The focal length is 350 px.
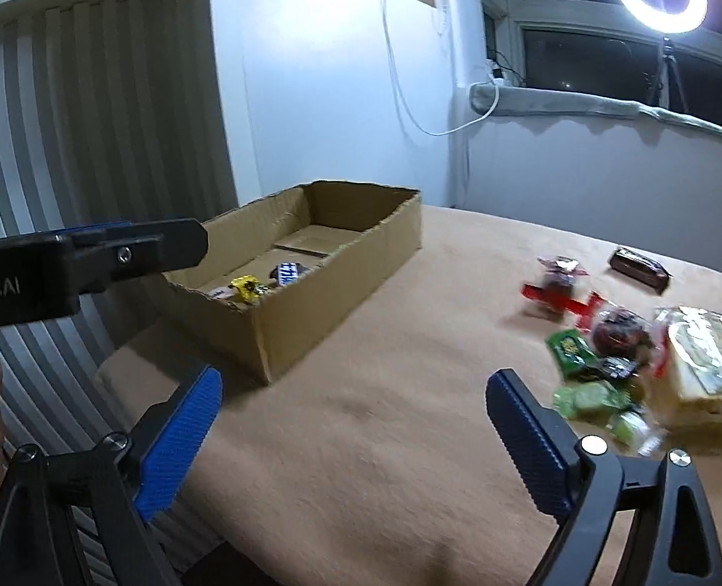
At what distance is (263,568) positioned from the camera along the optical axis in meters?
0.12

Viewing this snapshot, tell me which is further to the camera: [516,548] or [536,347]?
[536,347]

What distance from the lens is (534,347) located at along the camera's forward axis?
0.744ft

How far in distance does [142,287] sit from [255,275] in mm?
197

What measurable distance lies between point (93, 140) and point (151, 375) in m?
0.30

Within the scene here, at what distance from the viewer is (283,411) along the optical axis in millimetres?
198

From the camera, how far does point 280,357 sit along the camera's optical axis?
8.63 inches

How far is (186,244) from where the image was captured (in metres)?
0.11

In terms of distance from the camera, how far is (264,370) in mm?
210

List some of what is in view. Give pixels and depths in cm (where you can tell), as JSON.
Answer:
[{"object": "dark green packet", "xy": [570, 350], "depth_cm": 20.7}, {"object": "clear-wrapped pale yellow block", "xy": [707, 370]}, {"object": "dark brown bar", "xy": [638, 266], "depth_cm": 27.9}]

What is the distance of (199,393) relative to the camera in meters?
0.10

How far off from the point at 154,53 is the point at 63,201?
0.713 feet

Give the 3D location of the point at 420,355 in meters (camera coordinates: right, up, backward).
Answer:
(0.040, -0.042, -0.233)

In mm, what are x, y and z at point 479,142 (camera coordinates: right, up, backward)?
(291, 363, -772)

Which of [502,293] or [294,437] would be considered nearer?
[294,437]

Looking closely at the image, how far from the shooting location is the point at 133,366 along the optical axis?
0.774ft

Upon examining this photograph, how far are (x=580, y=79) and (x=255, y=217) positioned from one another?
1.47 metres

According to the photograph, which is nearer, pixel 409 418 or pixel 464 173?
pixel 409 418
